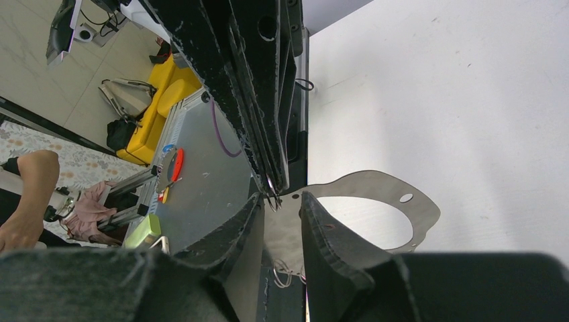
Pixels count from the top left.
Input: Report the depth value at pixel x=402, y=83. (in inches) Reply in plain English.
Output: 18 in from the camera.
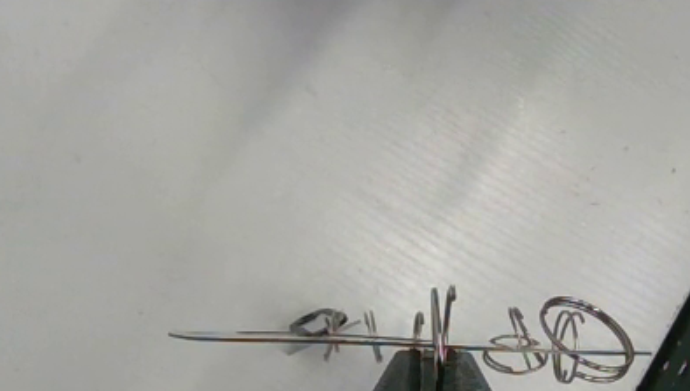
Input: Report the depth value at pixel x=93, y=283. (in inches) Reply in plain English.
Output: 16 in from the camera.
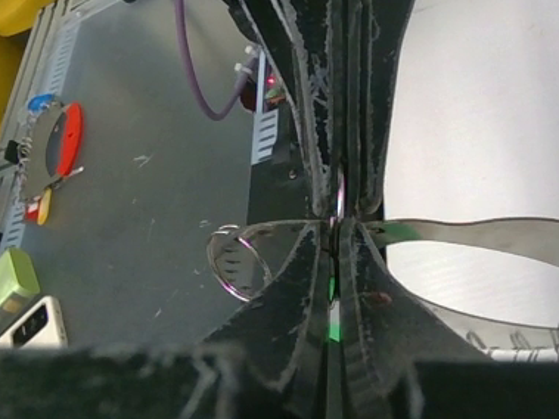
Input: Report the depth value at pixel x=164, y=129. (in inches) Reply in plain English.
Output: 28 in from the camera.
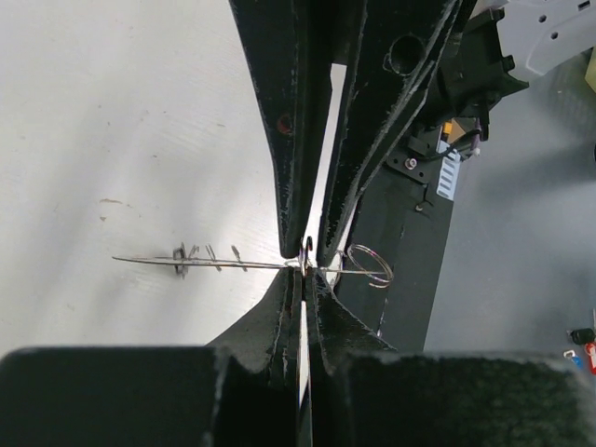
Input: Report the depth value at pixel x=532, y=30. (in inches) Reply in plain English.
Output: 14 in from the camera.
